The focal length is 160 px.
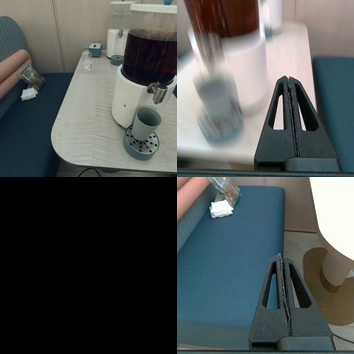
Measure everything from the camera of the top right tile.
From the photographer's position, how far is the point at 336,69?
1164mm

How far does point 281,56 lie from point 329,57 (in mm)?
725

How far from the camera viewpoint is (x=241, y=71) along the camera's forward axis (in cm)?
41.8

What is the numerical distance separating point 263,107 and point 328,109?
20.40 inches

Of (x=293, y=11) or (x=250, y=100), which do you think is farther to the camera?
(x=293, y=11)

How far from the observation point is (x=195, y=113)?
1.719 ft

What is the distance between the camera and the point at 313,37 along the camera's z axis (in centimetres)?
126.5

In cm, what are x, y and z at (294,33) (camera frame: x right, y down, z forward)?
(17.6, -34.1, 98.3)

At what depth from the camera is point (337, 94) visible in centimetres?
96.1

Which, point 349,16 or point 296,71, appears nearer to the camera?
point 296,71

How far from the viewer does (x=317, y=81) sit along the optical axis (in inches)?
44.74

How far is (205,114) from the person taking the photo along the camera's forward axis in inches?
17.91

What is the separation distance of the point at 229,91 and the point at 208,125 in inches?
4.15

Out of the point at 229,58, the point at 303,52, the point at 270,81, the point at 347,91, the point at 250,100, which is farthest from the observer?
the point at 347,91

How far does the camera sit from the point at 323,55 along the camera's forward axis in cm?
137.3

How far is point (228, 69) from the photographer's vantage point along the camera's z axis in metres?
0.41

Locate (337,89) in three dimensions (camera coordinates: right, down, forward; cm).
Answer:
(45.8, 0.6, 99.8)

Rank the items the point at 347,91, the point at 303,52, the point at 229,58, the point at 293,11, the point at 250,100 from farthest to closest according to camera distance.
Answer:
the point at 293,11, the point at 347,91, the point at 303,52, the point at 250,100, the point at 229,58

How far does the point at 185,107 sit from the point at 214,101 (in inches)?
8.74

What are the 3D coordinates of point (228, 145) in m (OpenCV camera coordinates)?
(-0.098, 0.151, 0.422)

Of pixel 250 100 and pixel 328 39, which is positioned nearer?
pixel 250 100

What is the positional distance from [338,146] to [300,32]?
0.68 metres

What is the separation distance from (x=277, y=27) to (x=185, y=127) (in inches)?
31.78
